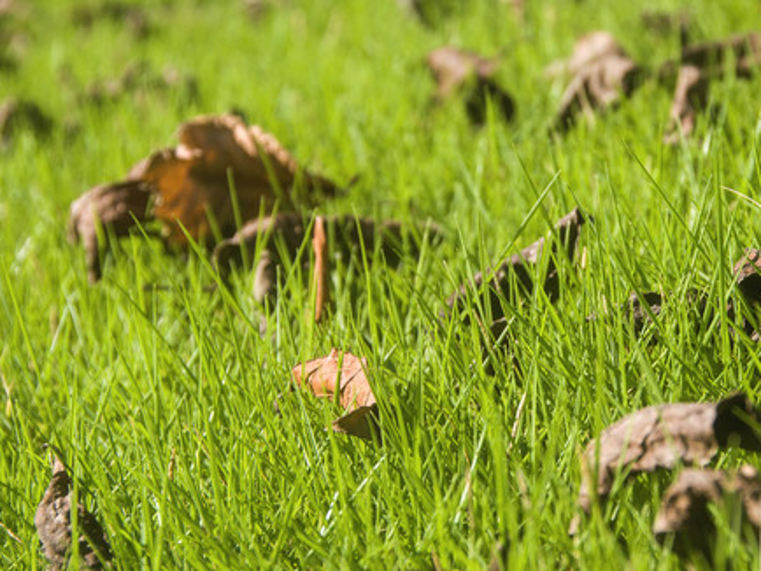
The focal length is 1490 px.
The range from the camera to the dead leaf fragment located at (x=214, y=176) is 0.636 m.
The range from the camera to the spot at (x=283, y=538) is 0.416 m.
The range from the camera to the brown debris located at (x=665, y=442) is 0.402 m.
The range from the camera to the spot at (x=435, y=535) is 0.410 m.
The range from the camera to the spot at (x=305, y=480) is 0.431 m.
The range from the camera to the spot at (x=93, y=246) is 0.603 m.
